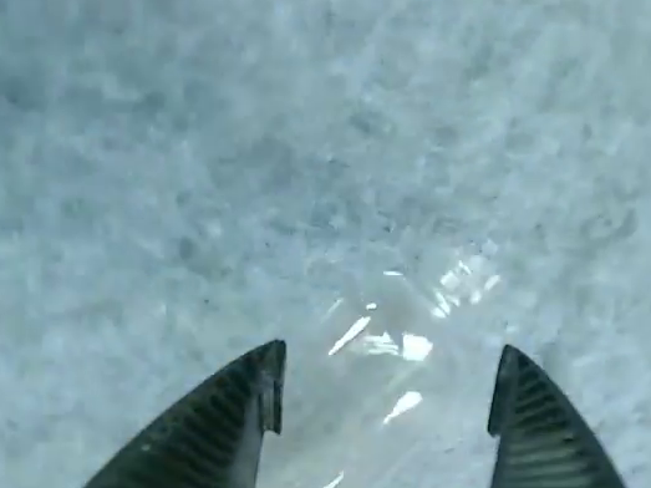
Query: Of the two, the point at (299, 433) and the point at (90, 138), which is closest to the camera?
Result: The point at (90, 138).
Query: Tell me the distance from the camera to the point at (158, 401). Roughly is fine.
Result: Around 153 millimeters.
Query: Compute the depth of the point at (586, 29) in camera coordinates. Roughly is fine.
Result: Around 141 millimeters.
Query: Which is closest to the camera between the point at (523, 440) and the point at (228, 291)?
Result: The point at (523, 440).
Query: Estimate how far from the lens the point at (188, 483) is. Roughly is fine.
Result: Around 84 millimeters.
